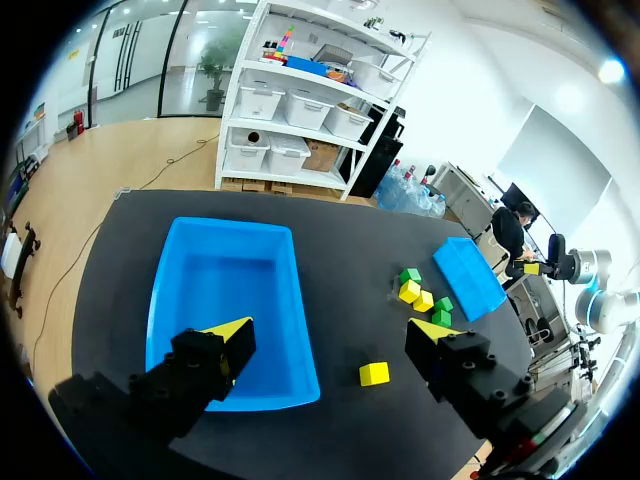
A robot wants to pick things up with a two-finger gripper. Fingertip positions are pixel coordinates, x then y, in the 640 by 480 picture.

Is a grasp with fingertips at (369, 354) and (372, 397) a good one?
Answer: Yes

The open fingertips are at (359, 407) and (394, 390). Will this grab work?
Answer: No

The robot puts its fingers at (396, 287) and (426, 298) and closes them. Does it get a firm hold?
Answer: Yes

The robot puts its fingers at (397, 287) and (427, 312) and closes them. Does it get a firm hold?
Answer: Yes

